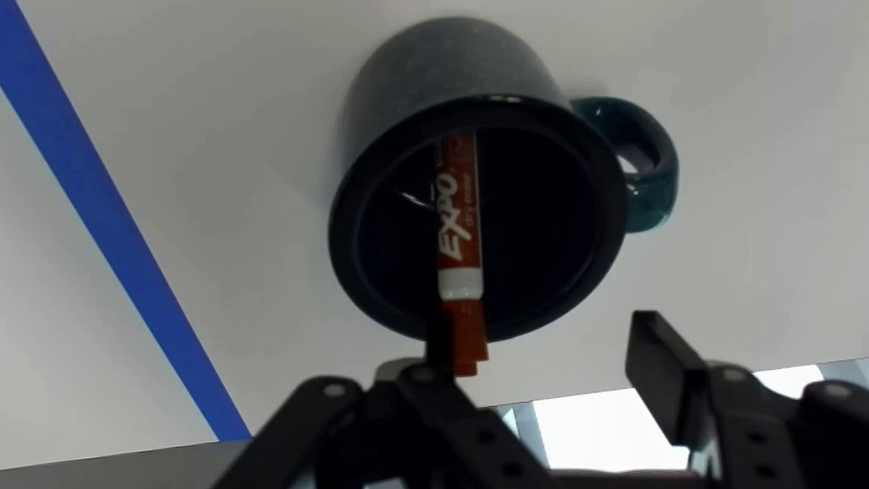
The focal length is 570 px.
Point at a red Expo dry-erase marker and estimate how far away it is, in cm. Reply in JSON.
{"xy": [461, 222], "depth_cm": 20.6}
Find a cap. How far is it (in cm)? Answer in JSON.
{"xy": [469, 326], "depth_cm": 20.2}
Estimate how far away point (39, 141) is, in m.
0.248
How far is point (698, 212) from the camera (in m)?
0.305
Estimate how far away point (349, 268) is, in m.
0.193
